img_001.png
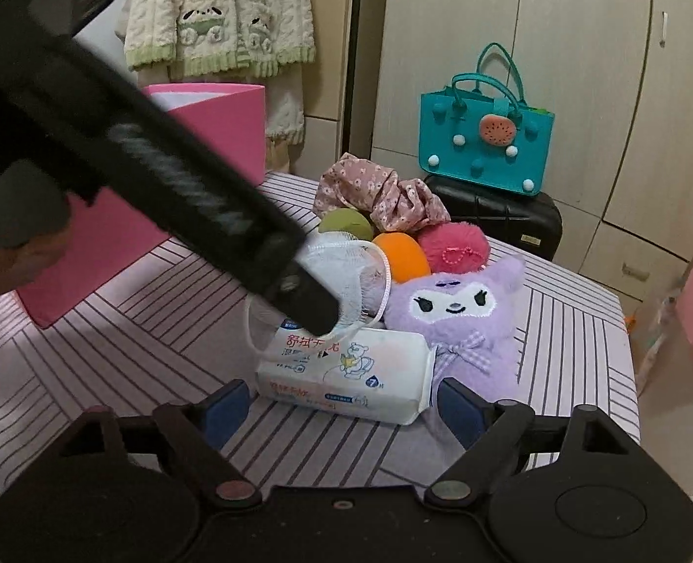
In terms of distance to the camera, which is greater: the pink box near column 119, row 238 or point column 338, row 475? pink box near column 119, row 238
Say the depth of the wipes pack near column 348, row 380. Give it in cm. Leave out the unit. 15.6
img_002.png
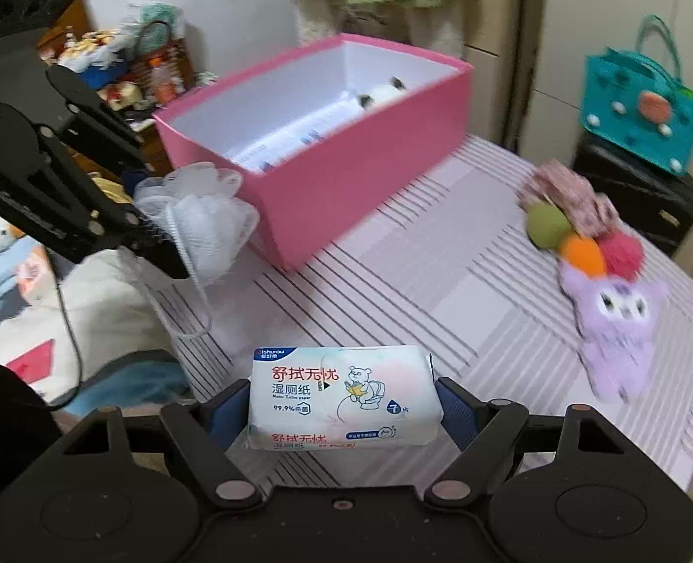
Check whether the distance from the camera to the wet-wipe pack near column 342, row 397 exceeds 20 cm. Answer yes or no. no
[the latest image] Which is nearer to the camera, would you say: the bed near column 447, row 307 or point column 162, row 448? point column 162, row 448
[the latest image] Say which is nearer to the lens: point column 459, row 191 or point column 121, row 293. point column 459, row 191
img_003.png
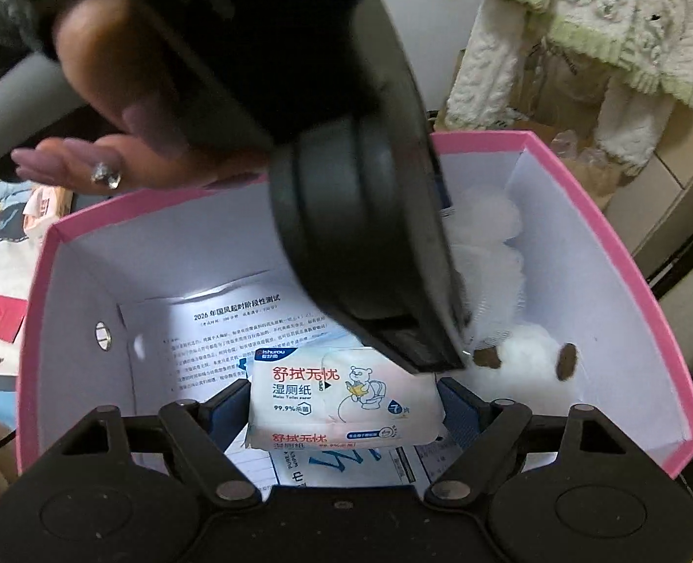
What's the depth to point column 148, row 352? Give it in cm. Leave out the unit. 21.0
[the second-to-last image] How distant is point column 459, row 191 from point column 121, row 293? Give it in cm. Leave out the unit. 62.8
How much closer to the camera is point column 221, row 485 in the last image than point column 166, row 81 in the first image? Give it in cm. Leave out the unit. 70.6
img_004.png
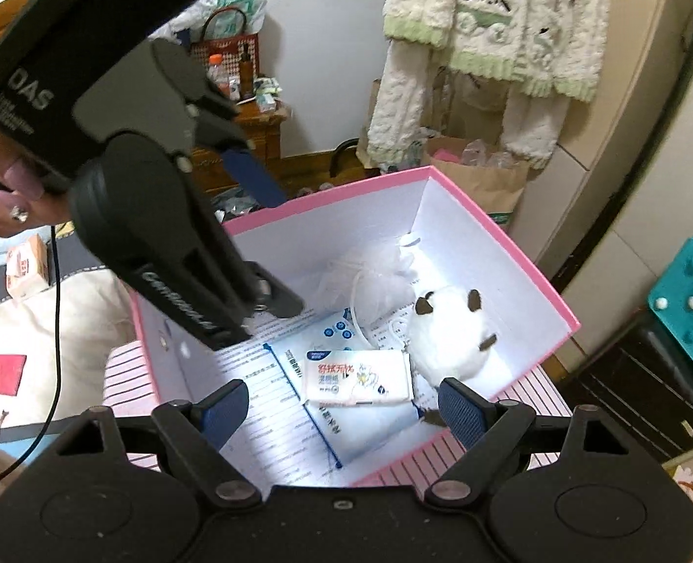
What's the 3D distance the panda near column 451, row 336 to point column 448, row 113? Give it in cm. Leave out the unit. 118.7
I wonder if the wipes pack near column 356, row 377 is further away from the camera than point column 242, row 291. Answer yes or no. yes
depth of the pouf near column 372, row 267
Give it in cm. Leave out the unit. 32.3
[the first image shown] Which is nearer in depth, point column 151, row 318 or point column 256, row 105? point column 151, row 318
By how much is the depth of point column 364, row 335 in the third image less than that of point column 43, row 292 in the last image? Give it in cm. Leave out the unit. 50.2
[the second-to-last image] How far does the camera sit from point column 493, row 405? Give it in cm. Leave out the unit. 10.1
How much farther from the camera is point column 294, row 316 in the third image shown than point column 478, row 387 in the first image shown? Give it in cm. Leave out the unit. 7.5
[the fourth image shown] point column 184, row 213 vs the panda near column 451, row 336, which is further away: panda near column 451, row 336
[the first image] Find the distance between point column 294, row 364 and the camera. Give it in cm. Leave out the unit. 16.7
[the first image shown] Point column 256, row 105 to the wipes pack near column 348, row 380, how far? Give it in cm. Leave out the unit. 28.9
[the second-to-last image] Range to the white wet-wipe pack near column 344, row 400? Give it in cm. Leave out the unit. 13.5
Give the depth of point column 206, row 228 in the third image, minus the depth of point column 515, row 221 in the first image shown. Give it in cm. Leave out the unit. -54.7
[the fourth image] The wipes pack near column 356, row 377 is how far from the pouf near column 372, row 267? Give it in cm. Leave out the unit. 10.2
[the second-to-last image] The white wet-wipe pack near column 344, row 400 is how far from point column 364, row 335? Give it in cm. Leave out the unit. 7.2
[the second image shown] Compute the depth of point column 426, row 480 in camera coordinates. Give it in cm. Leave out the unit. 19.8
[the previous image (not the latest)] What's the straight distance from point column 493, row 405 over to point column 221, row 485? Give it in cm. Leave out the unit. 8.1
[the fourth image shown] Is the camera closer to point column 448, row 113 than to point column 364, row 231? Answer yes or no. no
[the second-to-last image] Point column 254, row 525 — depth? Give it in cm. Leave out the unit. 5.0
